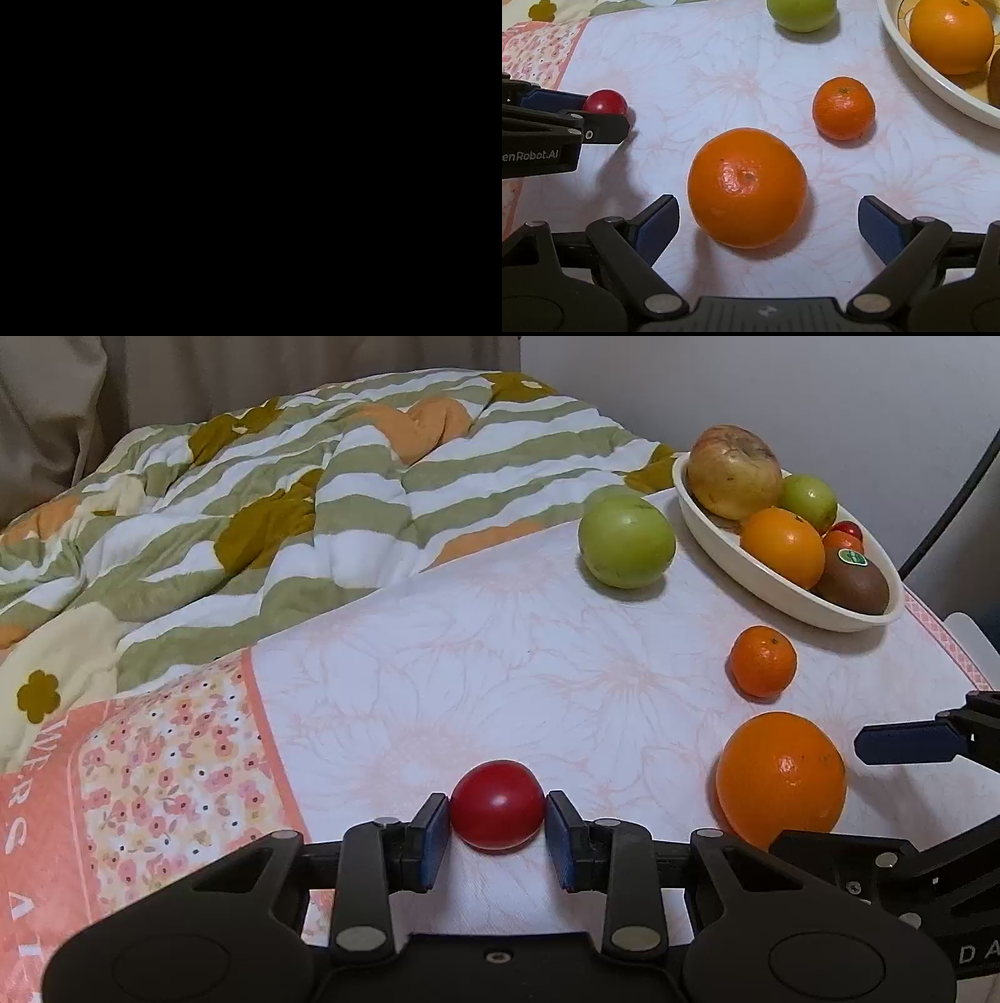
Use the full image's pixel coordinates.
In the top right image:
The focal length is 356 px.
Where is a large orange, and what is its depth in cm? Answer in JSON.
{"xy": [747, 188], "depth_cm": 15.2}
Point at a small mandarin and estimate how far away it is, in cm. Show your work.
Location: (844, 108)
Edges: (844, 76), (844, 142)
Apparent span = 142 - 76 = 66 px
True span ≈ 3.7 cm
Distance from the camera = focal length × true span / apparent span = 356 × 3.7 / 66 = 20.0 cm
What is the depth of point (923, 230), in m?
0.088
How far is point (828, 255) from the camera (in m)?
0.170
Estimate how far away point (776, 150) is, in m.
0.162
